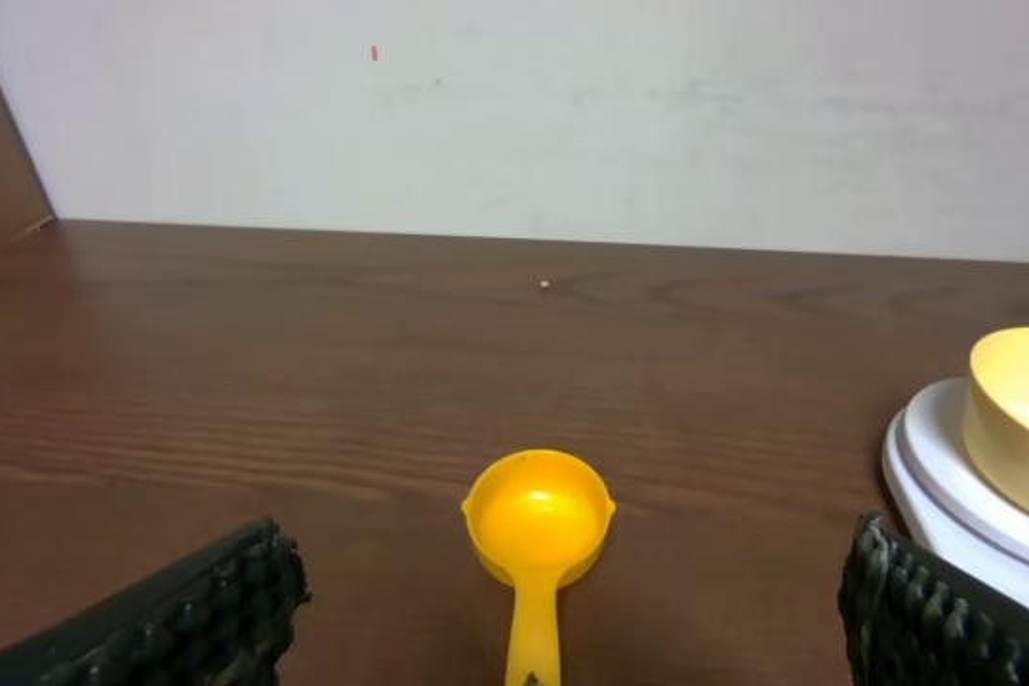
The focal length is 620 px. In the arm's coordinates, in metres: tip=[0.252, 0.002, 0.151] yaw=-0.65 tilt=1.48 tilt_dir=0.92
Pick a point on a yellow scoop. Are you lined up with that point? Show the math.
Yellow scoop: at (538, 505)
Where the gripper would land if lowered straight down: below the picture
Gap right in the picture ≈ -0.015 m
Gap up in the picture ≈ 0.152 m
Picture right, in the arm's axes = (cos(yaw), sin(yaw)) = (cos(-0.65), sin(-0.65)) = (0.796, -0.605)
Picture up, in the arm's axes = (-sin(yaw), cos(yaw)) = (0.605, 0.796)
Move = gap right · picture right + gap up · picture up = -0.015 · (0.796, -0.605) + 0.152 · (0.605, 0.796) = (0.080, 0.130) m
Goal = tip + move = (0.252, 0.002) + (0.080, 0.130) = (0.332, 0.132) m
Length of the move = √(0.080² + 0.130²) = 0.153 m
Lined up (within 0.02 m)? 0.153 ≥ 0.02, so no
